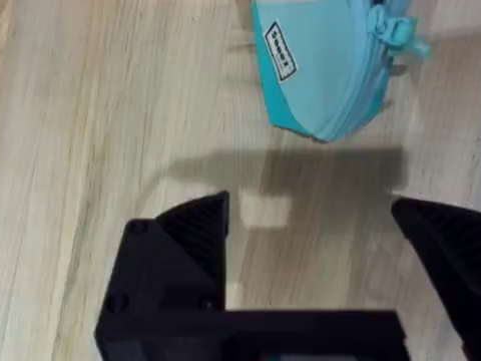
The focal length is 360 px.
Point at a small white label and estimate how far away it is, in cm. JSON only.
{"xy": [280, 48], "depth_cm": 22.2}
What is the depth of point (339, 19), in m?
0.18
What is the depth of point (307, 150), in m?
0.27
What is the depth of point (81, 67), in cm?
29.0
